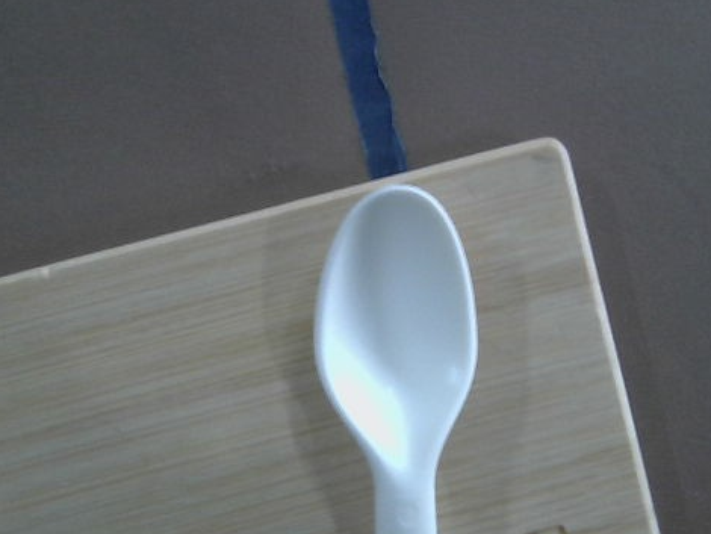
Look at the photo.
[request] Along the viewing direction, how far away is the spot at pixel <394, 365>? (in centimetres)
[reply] 14.6 centimetres or so.
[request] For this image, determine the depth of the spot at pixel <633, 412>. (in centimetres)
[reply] Somewhere near 17.3 centimetres.
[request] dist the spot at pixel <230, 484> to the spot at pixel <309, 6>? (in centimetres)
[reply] That's roughly 11.4 centimetres.
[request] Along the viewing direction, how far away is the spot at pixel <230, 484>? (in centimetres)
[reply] The camera is 15.5 centimetres from the spot at pixel <230, 484>.
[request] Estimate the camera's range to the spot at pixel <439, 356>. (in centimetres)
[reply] That's 14.7 centimetres.
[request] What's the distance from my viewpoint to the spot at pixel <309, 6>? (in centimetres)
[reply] It's 17.3 centimetres away.
